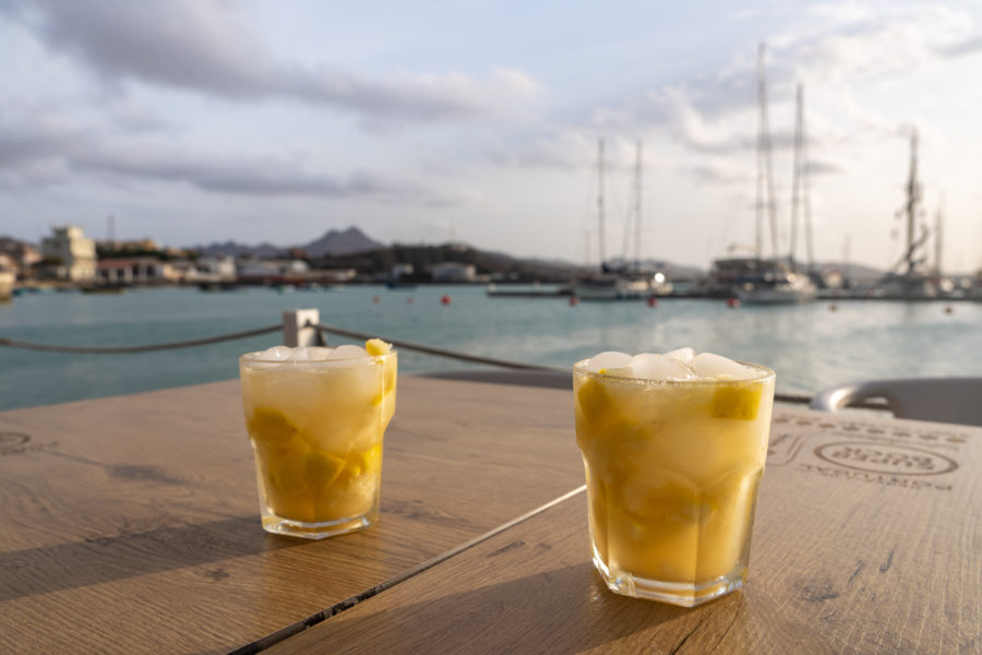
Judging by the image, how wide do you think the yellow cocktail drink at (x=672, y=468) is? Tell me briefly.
roughly 7.4cm
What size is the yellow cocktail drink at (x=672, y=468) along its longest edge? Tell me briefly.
About 10.6cm, I think.
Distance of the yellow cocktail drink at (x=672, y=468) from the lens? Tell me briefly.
Estimated at 34.4cm.
